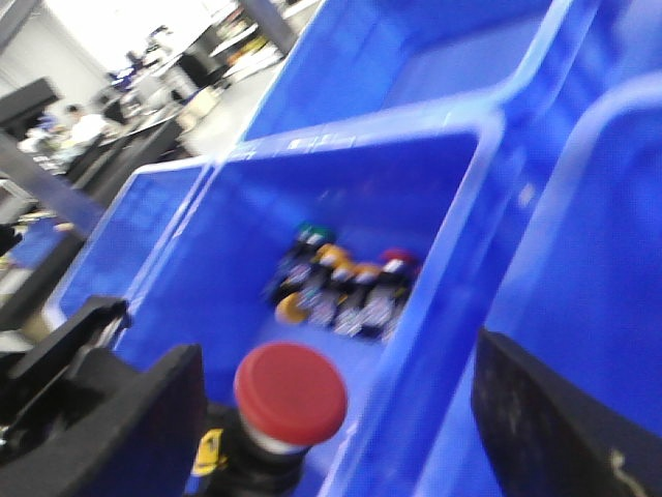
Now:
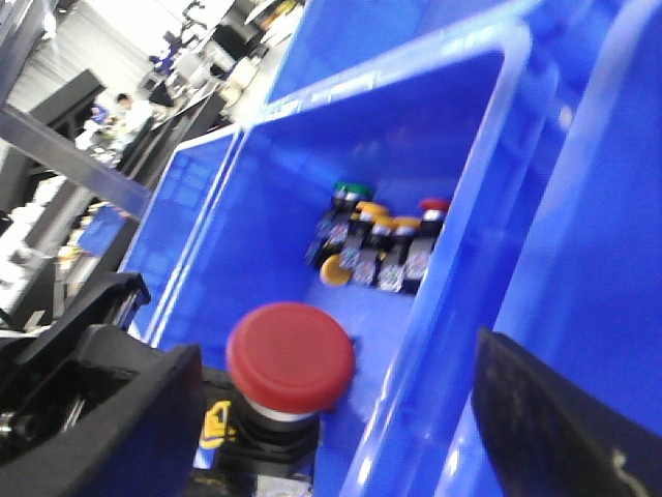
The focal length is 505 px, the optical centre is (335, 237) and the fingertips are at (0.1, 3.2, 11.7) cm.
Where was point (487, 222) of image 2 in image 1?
[456, 281]
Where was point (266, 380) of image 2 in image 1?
[270, 407]
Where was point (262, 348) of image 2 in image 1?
[267, 380]
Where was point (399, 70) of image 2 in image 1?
[379, 134]
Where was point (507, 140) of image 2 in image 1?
[477, 210]
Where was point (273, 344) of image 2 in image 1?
[275, 375]
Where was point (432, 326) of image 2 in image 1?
[402, 373]
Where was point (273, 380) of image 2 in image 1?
[276, 408]
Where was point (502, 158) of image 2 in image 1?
[471, 226]
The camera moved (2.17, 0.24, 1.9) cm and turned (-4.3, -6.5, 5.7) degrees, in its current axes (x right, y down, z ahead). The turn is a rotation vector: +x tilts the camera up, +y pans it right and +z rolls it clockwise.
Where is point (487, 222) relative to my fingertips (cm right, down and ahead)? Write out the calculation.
Same point in image 1: (456, 281)
Lens distortion: small
Without the rotation = (456, 281) rotated by (4.3, 6.5, -5.7) degrees = (520, 228)
Shift in x = 520 - 487 = 33 px
Pixels from centre = 520 - 335 = 185 px
Depth = (focal length * move right - pixels from centre * move ahead) / shift = (505 * 2.17 - 185 * 1.9) / 33 = (1095.85 - 351.5) / 33 = 744.35 / 33 = 22.6 cm
Right of the camera = (x - centre x) * depth / focal length = (487 - 335) * 22.6 / 505 = 6.8 cm
Down from the camera = (y - centre y) * depth / focal length = (222 - 237) * 22.6 / 505 = -0.7 cm
From the fingertips = (right, down, depth) - fingertips = (6.8, -0.7, 22.6) - (0.1, 3.2, 11.7) = (6.7, -3.9, 10.9) cm
Would the fingertips close on that exact spot? no
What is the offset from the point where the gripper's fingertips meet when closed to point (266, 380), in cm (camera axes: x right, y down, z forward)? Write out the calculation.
Same point in image 1: (270, 407)
Lens distortion: small
Without the rotation = (270, 407) rotated by (4.3, 6.5, -5.7) degrees = (343, 367)
Shift in x = 343 - 266 = 77 px
Pixels from centre = 343 - 335 = 8 px
Depth = (focal length * move right - pixels from centre * move ahead) / shift = (505 * 2.17 - 8 * 1.9) / 77 = (1095.85 - 15.2) / 77 = 1080.65 / 77 = 14.0 cm
Right of the camera = (x - centre x) * depth / focal length = (266 - 335) * 14.0 / 505 = -1.9 cm
Down from the camera = (y - centre y) * depth / focal length = (380 - 237) * 14.0 / 505 = 4.0 cm
From the fingertips = (right, down, depth) - fingertips = (-1.9, 4.0, 14.0) - (0.1, 3.2, 11.7) = (-2.0, 0.8, 2.3) cm
Would the fingertips close on that exact spot? no
